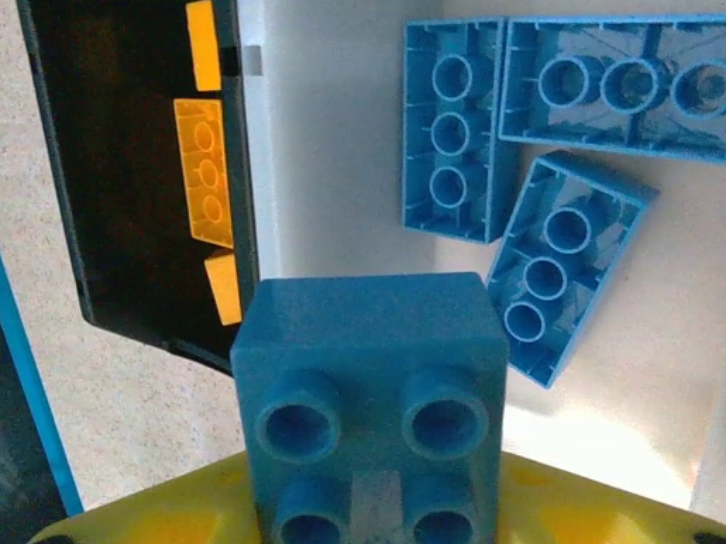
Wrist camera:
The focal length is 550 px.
Need the closer of the point at (188,345) and the point at (27,298) to the camera. Answer: the point at (188,345)
Give me the range from the camera to the point at (560,145). Give it in centimeters. Answer: 15.7 cm
Tell me if the point at (425,427) is beyond 10 cm from the camera. Write 1 for yes and 0 for no. Answer: 0
Is the point at (140,422) set back farther from the camera than the point at (279,468)? Write 1 for yes and 0 for no. Answer: 1
Need depth of the point at (496,426) from the camera. Give it in centimeters. Answer: 6.9 cm
How long would a straight line from the point at (140,422) to the point at (27,298) be (centimeters)? Answer: 18.7 cm
